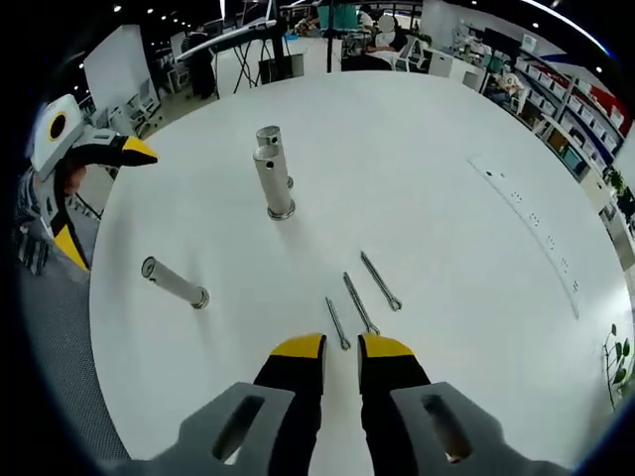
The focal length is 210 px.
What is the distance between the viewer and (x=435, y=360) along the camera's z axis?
0.120 metres

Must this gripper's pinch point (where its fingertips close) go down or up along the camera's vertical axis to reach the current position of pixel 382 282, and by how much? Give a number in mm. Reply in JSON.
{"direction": "up", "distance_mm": 33}

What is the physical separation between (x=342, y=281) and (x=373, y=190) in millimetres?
97

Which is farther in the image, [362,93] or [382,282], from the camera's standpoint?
[362,93]

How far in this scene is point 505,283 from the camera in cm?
14.8

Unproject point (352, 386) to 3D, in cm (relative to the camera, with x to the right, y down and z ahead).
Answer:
(1.5, 9.4, 11.4)

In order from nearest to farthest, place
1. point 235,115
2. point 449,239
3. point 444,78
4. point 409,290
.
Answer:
point 409,290 → point 449,239 → point 235,115 → point 444,78

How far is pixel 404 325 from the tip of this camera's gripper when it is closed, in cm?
4.9

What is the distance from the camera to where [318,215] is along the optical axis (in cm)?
18.2

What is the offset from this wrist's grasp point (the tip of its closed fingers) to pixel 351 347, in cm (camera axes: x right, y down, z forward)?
(1.0, 0.8, 0.3)

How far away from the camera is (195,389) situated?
10.4cm

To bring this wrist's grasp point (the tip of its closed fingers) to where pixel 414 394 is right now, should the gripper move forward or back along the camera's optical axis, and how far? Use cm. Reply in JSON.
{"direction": "back", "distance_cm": 7.2}

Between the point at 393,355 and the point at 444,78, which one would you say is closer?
the point at 393,355

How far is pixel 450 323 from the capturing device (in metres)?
0.133

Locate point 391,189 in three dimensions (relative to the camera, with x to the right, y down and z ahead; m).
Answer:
(0.061, -0.053, 0.200)

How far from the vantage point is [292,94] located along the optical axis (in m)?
0.339

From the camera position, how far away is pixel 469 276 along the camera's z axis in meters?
0.153

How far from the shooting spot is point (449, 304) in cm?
14.1

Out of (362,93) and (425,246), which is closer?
(425,246)

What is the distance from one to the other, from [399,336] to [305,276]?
8.2 cm

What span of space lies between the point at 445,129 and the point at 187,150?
429 millimetres

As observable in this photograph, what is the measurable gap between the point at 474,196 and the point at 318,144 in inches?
7.85

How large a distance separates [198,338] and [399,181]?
0.770 ft

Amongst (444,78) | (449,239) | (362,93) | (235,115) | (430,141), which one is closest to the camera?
(449,239)

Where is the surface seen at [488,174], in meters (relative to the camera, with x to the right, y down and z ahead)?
(0.228, -0.099, 0.228)

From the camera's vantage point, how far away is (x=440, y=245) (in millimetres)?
168

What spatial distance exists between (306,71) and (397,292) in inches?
84.48
